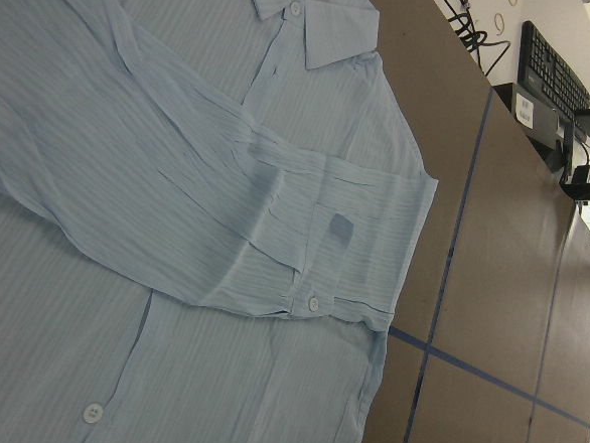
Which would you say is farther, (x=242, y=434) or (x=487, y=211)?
(x=487, y=211)

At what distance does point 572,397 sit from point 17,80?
3.802ft

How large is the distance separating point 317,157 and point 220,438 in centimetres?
26.3

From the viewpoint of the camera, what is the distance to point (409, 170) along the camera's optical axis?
562mm

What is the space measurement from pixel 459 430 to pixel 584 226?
0.622 metres

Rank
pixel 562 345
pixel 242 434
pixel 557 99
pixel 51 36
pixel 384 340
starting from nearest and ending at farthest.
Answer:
pixel 51 36, pixel 242 434, pixel 384 340, pixel 562 345, pixel 557 99

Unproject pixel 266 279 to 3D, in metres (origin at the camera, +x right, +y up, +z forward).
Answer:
(-0.025, -0.050, 0.406)

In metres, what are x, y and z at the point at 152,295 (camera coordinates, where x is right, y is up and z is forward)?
(-0.103, -0.054, 0.336)

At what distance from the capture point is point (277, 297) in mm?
416

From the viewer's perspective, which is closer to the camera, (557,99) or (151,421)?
(151,421)

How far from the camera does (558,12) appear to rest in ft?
3.969

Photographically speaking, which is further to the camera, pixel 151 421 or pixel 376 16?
pixel 376 16

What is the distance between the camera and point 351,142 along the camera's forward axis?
1.601 feet

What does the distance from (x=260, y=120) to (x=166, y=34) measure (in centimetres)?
10.1

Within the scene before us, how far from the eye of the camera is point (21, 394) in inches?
10.94

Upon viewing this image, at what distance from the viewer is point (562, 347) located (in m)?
0.960

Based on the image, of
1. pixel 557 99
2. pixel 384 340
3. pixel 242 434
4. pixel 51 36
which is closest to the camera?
pixel 51 36

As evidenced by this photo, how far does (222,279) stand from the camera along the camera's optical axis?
1.231 ft

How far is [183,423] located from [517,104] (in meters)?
0.819

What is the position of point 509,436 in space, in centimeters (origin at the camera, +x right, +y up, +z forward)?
(36.2, -36.2, 78.8)

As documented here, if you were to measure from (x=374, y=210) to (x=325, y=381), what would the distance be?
18.6 cm

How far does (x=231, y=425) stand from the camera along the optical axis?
0.386 metres

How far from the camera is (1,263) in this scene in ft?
0.886
